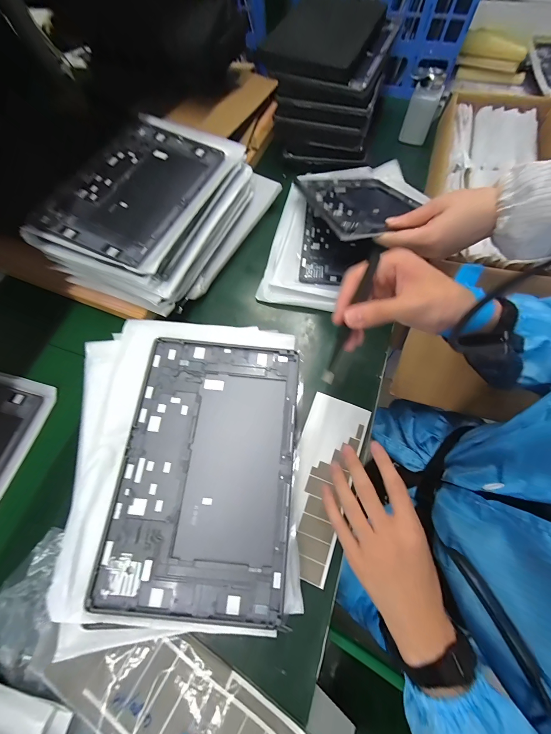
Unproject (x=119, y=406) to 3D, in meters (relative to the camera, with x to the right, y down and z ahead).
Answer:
(-0.163, 0.042, 0.289)

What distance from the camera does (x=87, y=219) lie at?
1.245 ft

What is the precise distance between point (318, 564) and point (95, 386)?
0.324m

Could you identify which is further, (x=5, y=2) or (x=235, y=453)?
(x=5, y=2)

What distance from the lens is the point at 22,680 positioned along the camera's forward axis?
27.8cm

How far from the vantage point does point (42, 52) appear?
74.5 cm

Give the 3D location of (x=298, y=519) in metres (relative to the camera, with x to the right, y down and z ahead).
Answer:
(0.029, 0.189, 0.341)

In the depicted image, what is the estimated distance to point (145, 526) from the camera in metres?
0.257

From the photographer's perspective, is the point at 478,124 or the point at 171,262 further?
the point at 478,124

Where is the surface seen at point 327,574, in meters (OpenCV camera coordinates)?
(0.060, 0.241, 0.321)

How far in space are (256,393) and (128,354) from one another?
0.150 metres

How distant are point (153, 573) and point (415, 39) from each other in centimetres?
100.4

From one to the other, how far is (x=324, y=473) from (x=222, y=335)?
0.220 metres

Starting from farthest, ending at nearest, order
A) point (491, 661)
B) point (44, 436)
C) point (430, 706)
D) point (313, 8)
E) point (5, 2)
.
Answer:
point (5, 2), point (313, 8), point (44, 436), point (491, 661), point (430, 706)

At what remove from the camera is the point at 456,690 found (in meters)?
0.231

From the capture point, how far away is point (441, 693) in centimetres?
23.4

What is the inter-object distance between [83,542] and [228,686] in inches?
8.40

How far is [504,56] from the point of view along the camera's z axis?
0.603m

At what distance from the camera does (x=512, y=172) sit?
11.09 inches

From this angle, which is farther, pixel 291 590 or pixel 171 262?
pixel 171 262

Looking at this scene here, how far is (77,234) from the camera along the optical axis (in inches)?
14.53

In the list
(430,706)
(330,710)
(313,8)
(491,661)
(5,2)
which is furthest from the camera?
(5,2)

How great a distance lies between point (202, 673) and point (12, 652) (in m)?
0.198
